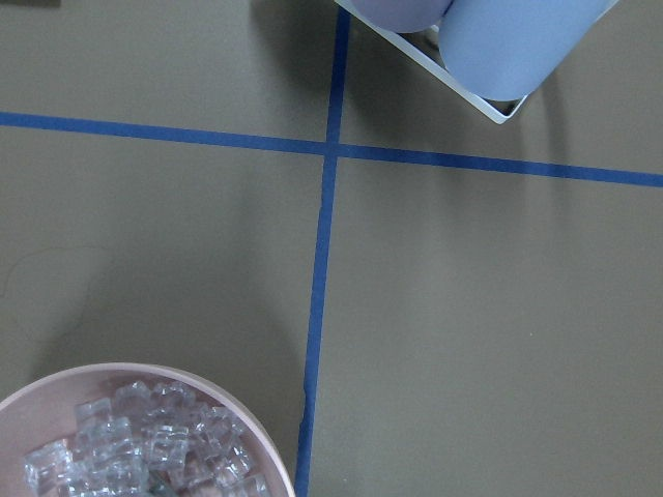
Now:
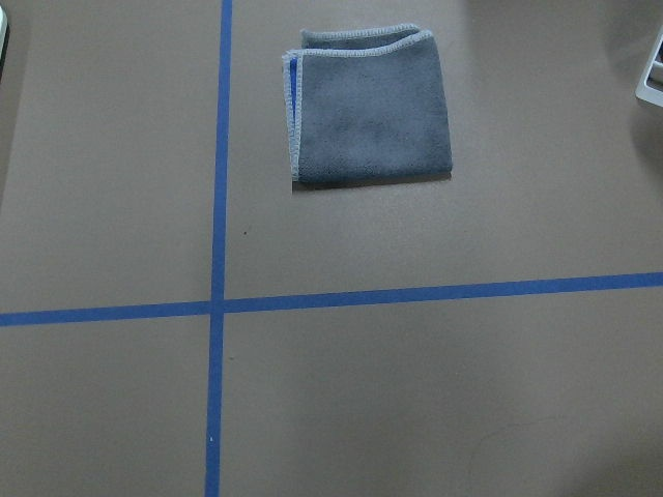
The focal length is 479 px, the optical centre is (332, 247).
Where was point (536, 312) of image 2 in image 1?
[104, 151]
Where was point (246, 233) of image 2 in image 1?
out of view
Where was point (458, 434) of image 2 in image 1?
[5, 248]
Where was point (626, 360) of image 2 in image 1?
[173, 206]
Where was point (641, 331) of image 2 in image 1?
[195, 183]
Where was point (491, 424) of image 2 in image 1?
[37, 243]
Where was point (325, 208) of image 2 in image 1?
out of view
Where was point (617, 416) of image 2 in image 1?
[150, 252]
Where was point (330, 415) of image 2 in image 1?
out of view
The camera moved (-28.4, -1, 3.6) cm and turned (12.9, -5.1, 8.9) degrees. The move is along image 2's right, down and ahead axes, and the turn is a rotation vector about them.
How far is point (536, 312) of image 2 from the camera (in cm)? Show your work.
Same point in image 1: (104, 151)
Lens distortion: small
Without the rotation = (104, 151) rotated by (-12.9, 5.1, -8.9) degrees = (153, 293)
Disparity in x = 153 - 536 = -383 px
Pixels from centre = 153 - 332 = -179 px
Depth = (focal length * move right - pixels from centre * move ahead) / disparity = (479 * (-28.4) - (-179) * 3.6) / (-383) = (-13603.6 - (-644.4)) / (-383) = -12959.2 / (-383) = 33.8 cm
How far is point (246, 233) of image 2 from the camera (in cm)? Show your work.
Same point in image 1: out of view, so can't triangulate
Depth: about 37.1 cm
